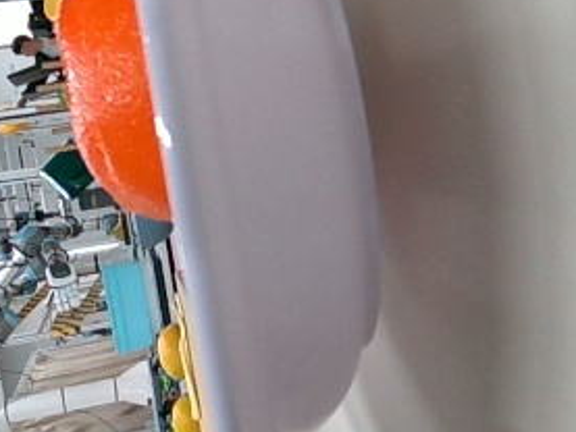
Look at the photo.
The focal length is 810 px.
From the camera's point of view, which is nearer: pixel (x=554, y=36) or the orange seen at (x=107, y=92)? Pixel (x=554, y=36).
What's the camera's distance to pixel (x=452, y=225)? 17.3 centimetres.
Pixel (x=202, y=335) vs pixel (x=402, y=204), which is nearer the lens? Pixel (x=202, y=335).
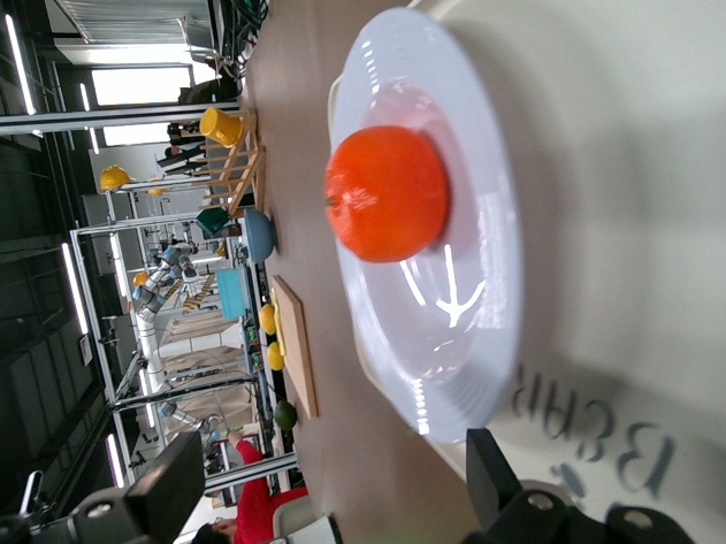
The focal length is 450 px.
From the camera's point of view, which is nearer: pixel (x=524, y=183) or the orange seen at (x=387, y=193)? Pixel (x=524, y=183).
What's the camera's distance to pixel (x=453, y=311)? 26.2 centimetres.
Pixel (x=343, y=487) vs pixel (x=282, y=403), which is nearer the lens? Pixel (x=343, y=487).
